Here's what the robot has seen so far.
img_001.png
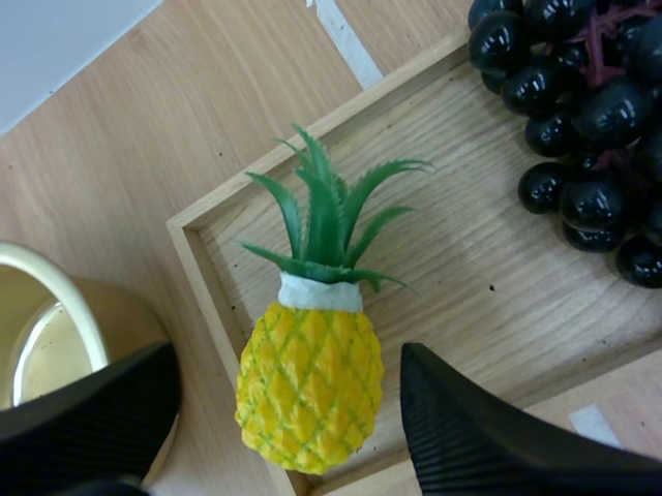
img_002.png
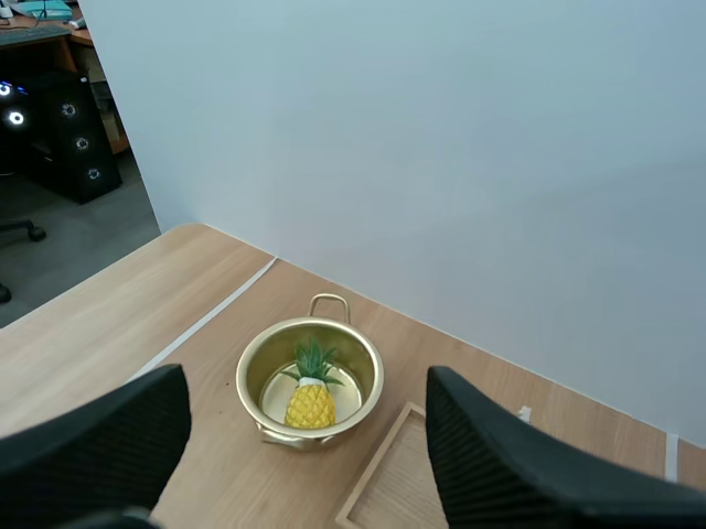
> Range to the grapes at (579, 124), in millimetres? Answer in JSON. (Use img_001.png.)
{"value_mm": 132}
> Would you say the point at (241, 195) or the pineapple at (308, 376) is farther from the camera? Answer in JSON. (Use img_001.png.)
{"value": "point at (241, 195)"}
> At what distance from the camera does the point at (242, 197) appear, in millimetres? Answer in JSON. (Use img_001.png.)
{"value_mm": 209}
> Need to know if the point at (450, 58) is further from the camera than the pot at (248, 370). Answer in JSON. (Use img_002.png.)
{"value": false}
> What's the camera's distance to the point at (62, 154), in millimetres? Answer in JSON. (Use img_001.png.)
{"value_mm": 273}
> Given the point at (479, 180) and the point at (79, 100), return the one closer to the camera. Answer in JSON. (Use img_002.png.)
{"value": "point at (479, 180)"}
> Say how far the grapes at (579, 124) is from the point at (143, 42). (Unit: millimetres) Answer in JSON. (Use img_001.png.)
{"value_mm": 261}
